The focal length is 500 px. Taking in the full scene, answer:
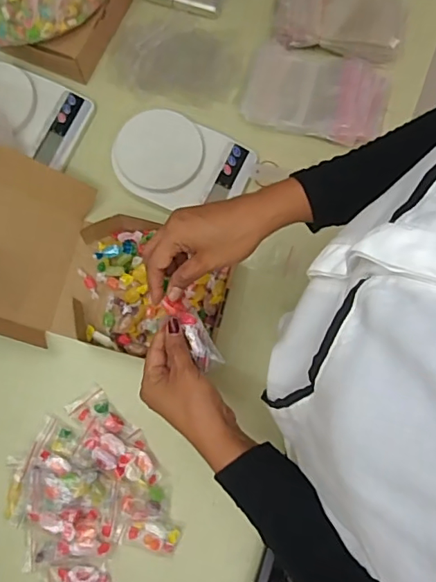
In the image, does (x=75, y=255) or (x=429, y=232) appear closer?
(x=429, y=232)

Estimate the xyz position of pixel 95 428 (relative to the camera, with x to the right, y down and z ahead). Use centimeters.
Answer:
(-14.9, 16.7, 59.9)

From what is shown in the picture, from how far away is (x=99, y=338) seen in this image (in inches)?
24.39

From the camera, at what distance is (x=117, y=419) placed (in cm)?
61.1

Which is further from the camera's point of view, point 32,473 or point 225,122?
point 225,122

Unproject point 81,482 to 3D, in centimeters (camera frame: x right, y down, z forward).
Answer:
(-15.9, 22.3, 57.2)

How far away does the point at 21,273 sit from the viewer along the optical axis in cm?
62.3

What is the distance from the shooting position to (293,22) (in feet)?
2.295

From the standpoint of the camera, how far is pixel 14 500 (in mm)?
581

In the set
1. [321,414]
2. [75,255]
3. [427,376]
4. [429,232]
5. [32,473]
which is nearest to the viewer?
[427,376]

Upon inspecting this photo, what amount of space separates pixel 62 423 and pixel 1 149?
33.7 cm

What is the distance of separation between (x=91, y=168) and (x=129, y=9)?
0.251 m

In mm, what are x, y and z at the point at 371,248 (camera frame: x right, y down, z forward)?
(90, -25, 299)

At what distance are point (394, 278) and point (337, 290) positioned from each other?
97mm

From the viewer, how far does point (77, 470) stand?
1.901ft

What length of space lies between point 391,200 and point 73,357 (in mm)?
446

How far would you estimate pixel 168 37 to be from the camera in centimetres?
73.3

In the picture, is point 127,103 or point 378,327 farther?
point 127,103

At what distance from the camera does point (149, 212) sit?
2.246ft

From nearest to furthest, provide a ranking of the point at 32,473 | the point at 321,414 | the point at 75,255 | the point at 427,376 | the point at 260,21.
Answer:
1. the point at 427,376
2. the point at 321,414
3. the point at 32,473
4. the point at 75,255
5. the point at 260,21

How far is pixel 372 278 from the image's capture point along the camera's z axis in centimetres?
30.1

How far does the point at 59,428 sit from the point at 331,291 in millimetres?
395

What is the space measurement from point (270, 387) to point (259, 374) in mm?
246
